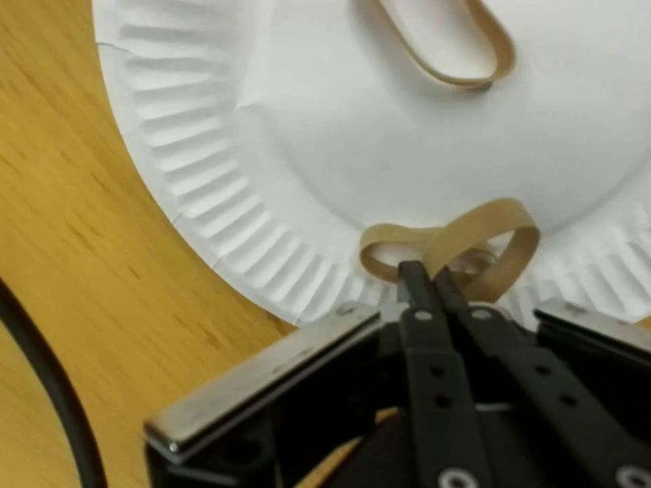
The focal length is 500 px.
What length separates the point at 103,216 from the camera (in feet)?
0.652

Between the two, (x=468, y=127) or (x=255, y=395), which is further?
(x=468, y=127)

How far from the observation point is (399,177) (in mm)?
177

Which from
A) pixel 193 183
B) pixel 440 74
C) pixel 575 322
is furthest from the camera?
pixel 193 183

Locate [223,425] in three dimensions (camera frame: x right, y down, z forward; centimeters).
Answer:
(-1.8, 3.1, 8.7)

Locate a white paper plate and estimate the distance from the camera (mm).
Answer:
(342, 156), 176 mm

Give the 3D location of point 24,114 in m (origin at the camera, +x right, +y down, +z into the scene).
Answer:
(-0.107, -0.046, 0.181)

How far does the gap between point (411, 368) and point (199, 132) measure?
0.117 meters

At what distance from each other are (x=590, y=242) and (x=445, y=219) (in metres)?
0.056

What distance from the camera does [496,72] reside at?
6.22 inches

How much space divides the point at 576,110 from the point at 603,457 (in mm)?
127

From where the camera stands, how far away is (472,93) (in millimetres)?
162

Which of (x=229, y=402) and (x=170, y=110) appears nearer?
(x=229, y=402)

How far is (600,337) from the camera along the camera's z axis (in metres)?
0.111

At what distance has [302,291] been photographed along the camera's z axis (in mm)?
197

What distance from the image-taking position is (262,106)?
172mm

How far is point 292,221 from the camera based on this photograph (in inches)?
7.42

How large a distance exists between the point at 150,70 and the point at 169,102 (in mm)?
11

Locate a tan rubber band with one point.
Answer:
(480,224)
